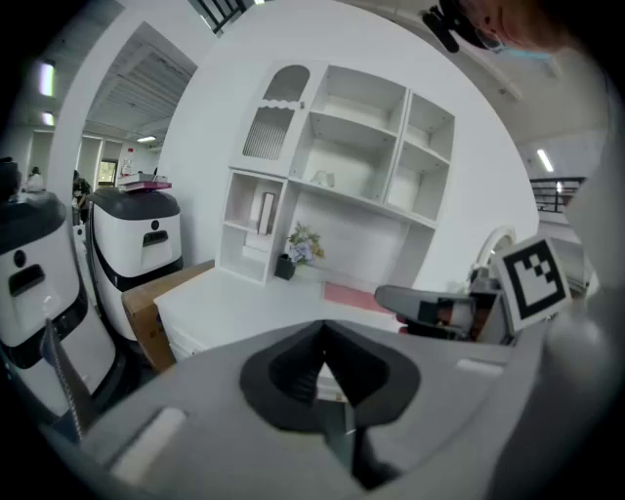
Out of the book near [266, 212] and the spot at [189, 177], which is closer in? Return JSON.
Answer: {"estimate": "book near [266, 212]"}
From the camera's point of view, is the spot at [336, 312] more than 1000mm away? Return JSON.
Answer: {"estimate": false}
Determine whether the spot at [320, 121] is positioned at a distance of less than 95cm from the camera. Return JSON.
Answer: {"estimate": true}
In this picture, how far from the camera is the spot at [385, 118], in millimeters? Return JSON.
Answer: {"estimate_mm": 682}
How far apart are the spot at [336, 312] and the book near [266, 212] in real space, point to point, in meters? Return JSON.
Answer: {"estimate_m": 0.537}
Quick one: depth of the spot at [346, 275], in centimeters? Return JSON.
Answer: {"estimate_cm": 89.5}
